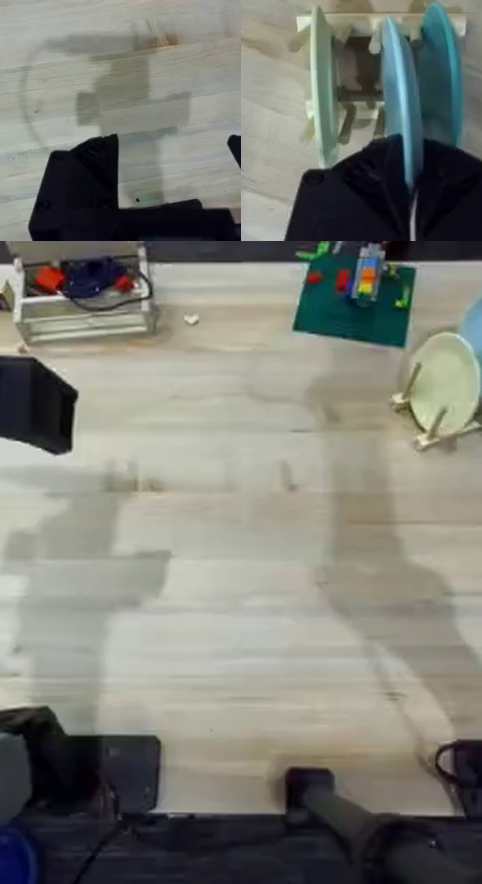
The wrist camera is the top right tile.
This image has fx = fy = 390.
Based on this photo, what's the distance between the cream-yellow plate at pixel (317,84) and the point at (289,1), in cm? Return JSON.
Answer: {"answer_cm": 12.6}
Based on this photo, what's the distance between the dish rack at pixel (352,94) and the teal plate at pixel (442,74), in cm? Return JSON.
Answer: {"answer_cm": 11.8}
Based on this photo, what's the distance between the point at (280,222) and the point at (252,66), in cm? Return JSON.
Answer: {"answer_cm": 15.7}
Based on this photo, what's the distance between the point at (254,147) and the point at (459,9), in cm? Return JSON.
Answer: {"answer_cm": 21.4}
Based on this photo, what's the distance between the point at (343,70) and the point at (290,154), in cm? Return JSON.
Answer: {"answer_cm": 9.6}
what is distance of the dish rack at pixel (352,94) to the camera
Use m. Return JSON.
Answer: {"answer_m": 0.322}
